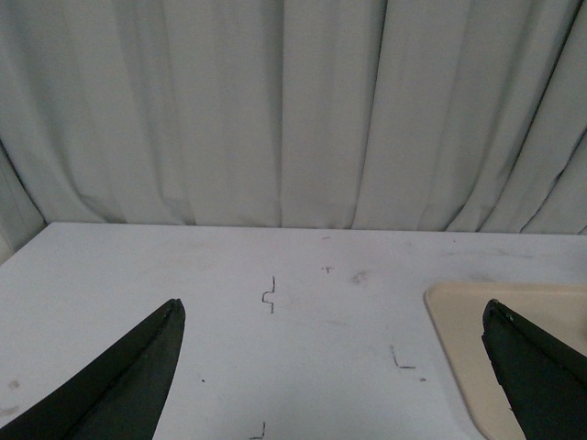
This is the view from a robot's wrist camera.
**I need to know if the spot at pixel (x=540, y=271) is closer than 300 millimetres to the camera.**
No

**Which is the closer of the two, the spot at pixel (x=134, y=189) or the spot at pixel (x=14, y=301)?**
The spot at pixel (x=14, y=301)

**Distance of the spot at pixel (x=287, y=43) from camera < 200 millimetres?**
No

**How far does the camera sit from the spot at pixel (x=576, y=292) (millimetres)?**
492 millimetres

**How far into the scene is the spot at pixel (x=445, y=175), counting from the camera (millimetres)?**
562 millimetres

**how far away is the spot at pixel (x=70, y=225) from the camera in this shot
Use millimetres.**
640 millimetres

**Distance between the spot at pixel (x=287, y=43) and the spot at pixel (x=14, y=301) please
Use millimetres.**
482 millimetres

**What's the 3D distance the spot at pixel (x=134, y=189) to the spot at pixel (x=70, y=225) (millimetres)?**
167 millimetres

